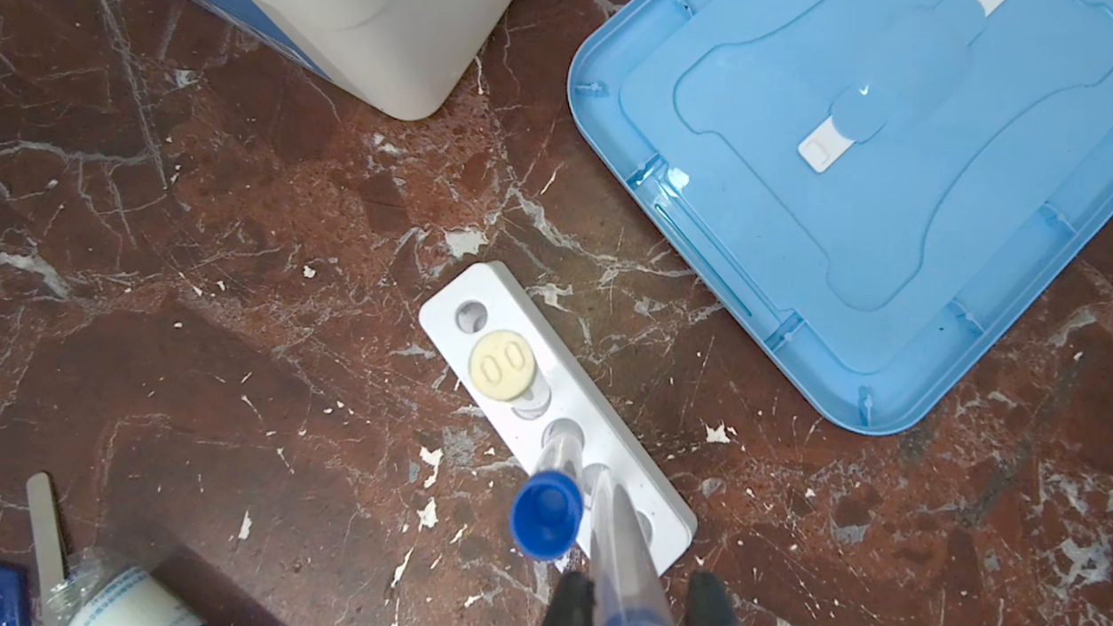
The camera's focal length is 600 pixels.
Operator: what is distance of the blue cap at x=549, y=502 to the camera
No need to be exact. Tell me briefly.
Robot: The blue cap at x=549, y=502 has a depth from the camera of 13 cm.
